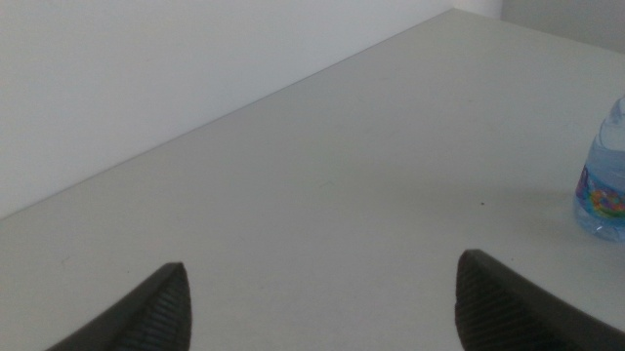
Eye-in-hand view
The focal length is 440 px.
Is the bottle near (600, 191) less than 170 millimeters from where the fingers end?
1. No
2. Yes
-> 1.
